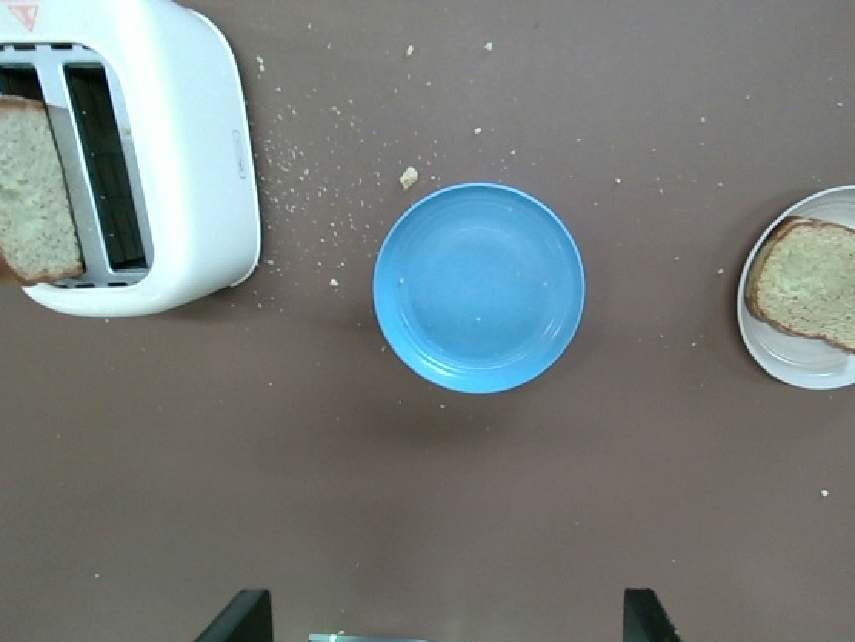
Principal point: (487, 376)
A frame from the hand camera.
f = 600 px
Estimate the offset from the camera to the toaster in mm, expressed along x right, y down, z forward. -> (-220, -186, 367)
